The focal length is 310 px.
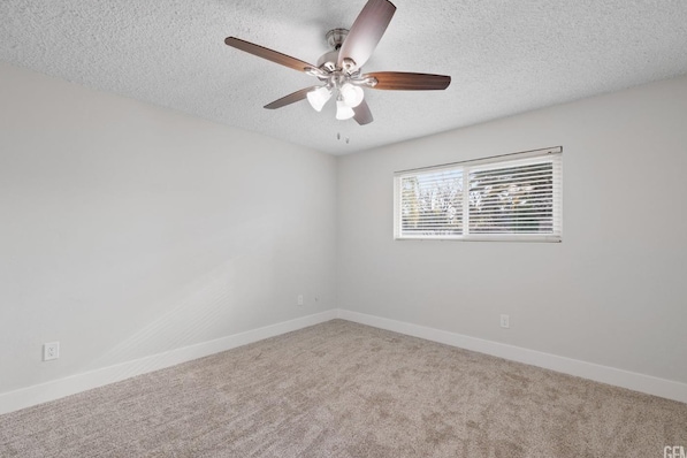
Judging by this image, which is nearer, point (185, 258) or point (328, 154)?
point (185, 258)

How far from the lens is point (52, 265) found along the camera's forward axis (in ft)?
7.33

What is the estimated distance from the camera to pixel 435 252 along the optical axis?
355 cm

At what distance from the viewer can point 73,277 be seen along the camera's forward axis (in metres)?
2.32

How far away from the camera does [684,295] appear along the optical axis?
225cm

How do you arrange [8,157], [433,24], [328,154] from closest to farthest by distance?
[433,24], [8,157], [328,154]

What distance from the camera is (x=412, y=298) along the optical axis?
3.71 metres

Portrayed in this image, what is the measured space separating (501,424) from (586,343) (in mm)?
1268

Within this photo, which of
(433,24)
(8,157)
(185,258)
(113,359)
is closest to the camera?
(433,24)

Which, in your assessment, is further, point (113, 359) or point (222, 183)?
point (222, 183)

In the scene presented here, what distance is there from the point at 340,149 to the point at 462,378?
299cm

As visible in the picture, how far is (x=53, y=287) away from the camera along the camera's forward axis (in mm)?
2238

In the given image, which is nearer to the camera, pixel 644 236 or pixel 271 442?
pixel 271 442

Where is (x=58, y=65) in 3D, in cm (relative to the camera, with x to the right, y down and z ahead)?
(-194, -111, 212)

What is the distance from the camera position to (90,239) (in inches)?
94.8

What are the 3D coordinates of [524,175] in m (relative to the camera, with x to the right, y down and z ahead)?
(1.72, -0.51, 2.99)

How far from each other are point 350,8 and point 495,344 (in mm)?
3067

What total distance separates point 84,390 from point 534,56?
13.0 feet

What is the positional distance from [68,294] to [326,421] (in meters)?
2.11

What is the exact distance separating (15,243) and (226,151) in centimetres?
180

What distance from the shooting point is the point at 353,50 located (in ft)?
4.89

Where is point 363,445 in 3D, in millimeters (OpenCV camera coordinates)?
(108, 1212, 1717)

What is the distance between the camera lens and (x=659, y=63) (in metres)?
2.11
